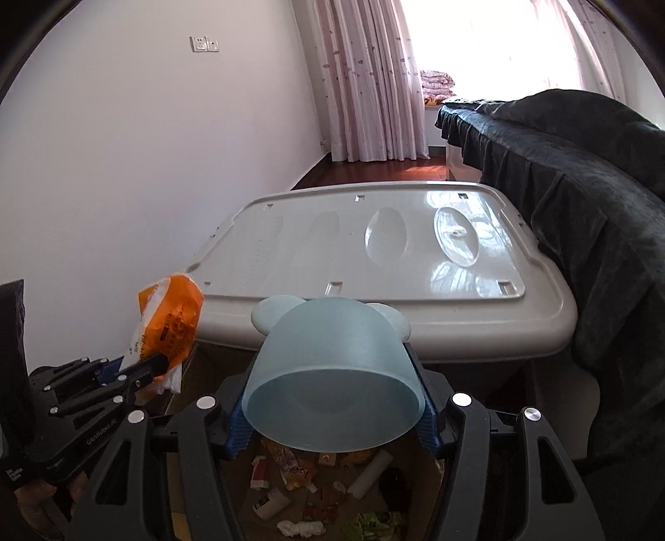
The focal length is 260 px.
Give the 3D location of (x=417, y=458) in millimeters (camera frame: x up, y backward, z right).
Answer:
(-315, -383, 153)

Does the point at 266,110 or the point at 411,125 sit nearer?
the point at 266,110

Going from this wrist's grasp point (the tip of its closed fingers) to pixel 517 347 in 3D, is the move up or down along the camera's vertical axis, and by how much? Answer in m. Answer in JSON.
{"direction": "down", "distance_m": 0.025}

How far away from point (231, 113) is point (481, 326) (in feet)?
3.833

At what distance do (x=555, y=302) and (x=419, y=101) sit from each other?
197.7 centimetres

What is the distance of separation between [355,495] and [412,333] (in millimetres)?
382

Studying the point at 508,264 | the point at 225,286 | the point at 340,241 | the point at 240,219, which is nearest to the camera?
the point at 508,264

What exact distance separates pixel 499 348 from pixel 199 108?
42.89 inches

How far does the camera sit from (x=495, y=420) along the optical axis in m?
0.066

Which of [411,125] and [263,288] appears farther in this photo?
[411,125]

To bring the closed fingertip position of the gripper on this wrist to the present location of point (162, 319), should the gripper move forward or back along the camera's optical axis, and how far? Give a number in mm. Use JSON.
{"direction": "forward", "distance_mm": 30}

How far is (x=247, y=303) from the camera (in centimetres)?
34.6

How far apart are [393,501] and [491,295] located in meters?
0.414

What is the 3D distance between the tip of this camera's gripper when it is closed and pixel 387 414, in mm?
41

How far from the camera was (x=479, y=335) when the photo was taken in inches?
9.20

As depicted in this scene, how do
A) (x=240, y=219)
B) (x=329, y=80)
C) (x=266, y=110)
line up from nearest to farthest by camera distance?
(x=240, y=219)
(x=266, y=110)
(x=329, y=80)

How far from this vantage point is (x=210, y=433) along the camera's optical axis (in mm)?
61

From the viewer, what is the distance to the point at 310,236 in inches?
17.78

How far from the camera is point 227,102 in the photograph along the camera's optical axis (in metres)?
0.801

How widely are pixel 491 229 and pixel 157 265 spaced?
0.846 meters

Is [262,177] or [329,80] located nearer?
[262,177]

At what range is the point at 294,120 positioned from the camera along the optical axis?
1.415m

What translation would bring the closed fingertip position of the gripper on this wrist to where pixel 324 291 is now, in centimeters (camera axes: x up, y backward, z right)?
(3.4, -20.6, -1.6)

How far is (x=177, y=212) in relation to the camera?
2.261 feet

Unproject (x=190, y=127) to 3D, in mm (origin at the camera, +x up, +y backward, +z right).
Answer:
(567, -658, -512)

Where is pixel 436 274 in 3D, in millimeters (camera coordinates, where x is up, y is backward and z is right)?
(19, -321, 133)

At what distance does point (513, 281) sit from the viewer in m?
0.282
